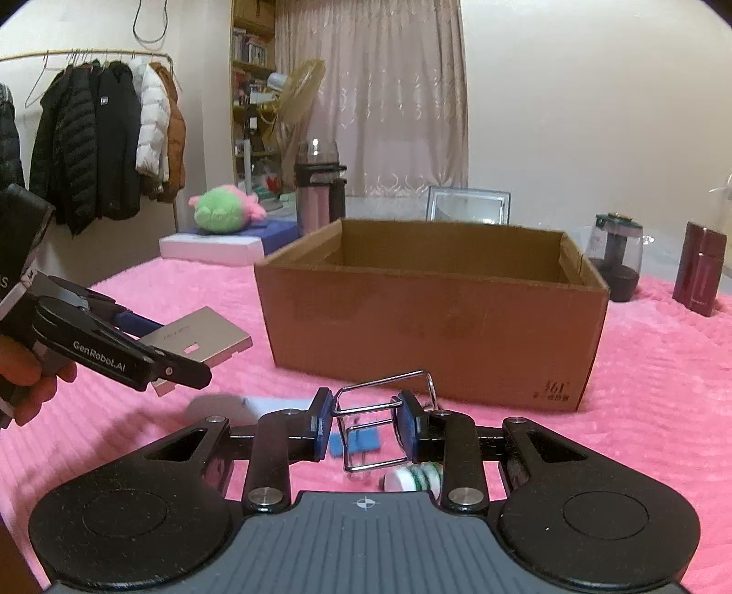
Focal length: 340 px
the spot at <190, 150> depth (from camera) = 160.9 cm.
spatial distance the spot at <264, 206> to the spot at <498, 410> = 189.8 cm.
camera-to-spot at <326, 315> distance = 32.4 cm.
